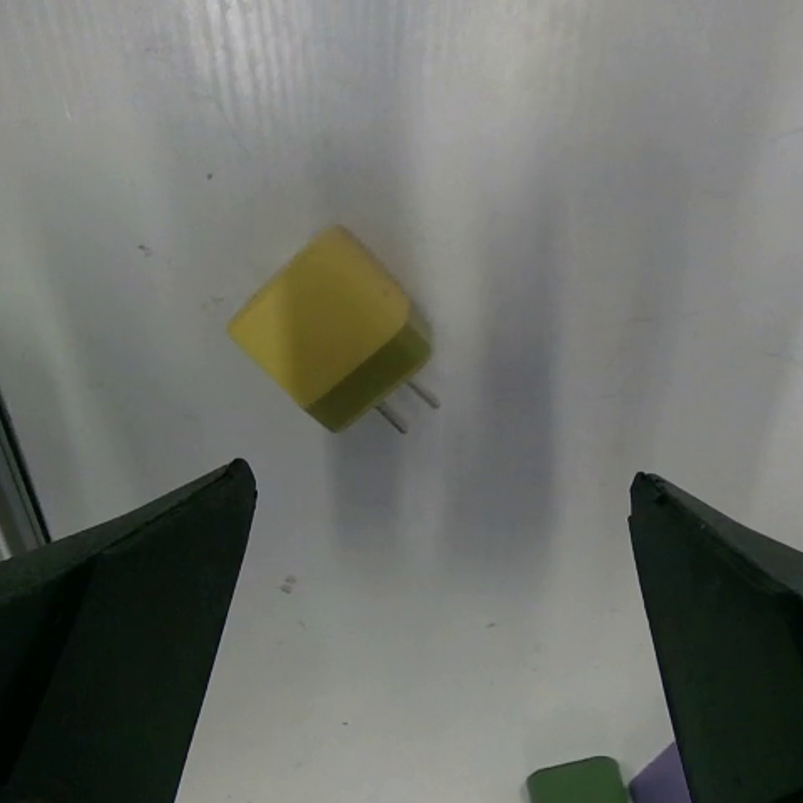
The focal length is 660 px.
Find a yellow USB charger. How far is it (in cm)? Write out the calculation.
Location: (332, 327)
Edge pixels: (279, 273), (395, 389)
Size in the image = sqrt((395 - 279)^2 + (389 - 273)^2) = 164 px
Actual size ≈ 4.4 cm
Distance = focal length * actual size / size in the image = 660 * 4.4 / 164 = 17.7 cm
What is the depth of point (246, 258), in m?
0.194
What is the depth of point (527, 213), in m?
0.192
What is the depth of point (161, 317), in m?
0.201
